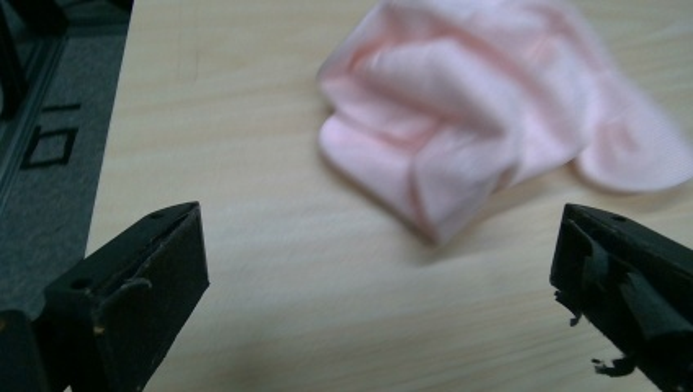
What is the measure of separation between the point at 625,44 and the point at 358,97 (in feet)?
0.491

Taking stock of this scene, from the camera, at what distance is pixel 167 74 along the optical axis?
0.550ft

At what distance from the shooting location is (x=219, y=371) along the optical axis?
107 mm

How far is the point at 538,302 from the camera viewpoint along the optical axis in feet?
0.387

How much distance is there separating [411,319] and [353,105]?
0.306 feet

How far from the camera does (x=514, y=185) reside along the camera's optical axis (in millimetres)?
142

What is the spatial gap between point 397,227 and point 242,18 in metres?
0.143

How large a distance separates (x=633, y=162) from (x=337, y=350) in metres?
0.144

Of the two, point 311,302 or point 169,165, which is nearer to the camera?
point 311,302

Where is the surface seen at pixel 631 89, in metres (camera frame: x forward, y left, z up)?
(0.171, -0.139, 0.052)

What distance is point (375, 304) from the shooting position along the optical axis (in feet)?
0.382

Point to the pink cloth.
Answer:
(497,106)

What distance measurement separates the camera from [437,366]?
0.108 meters

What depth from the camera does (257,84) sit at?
0.166 meters

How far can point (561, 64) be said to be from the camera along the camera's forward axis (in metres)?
0.178

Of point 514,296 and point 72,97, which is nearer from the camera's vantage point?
point 514,296

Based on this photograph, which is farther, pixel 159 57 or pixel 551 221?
pixel 159 57

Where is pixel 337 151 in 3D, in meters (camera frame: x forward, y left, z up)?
(0.146, 0.004, 0.019)
